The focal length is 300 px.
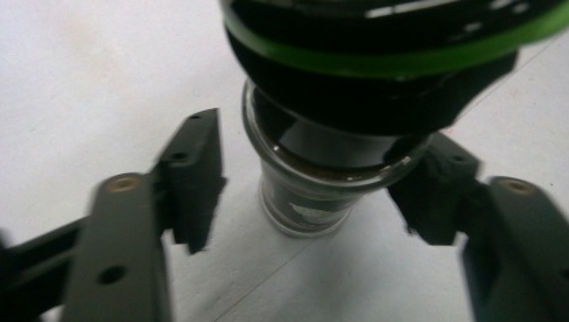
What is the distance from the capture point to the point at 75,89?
0.512ft

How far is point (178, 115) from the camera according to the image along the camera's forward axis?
0.152m

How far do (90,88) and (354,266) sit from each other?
160 millimetres

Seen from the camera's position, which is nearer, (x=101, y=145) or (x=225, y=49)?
(x=101, y=145)

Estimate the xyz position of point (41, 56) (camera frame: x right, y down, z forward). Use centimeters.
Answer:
(-13.6, -5.8, 16.4)

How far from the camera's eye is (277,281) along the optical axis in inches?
4.82

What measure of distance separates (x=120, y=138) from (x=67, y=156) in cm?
2.6

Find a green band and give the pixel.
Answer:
(404, 57)

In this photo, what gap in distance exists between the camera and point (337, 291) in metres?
0.121

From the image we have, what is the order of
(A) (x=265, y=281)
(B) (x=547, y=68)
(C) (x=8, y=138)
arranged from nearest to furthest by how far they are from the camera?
(A) (x=265, y=281) < (C) (x=8, y=138) < (B) (x=547, y=68)

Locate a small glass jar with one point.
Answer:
(304, 201)

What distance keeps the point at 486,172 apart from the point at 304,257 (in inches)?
3.81

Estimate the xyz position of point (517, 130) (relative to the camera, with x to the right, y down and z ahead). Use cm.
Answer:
(12.0, -1.6, 15.1)

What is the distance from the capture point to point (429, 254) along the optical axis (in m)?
0.128

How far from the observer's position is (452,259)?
0.415ft

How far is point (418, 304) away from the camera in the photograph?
0.120 meters

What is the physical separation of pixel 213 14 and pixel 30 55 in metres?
0.104

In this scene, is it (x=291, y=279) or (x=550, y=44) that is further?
(x=550, y=44)

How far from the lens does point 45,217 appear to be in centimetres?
13.0
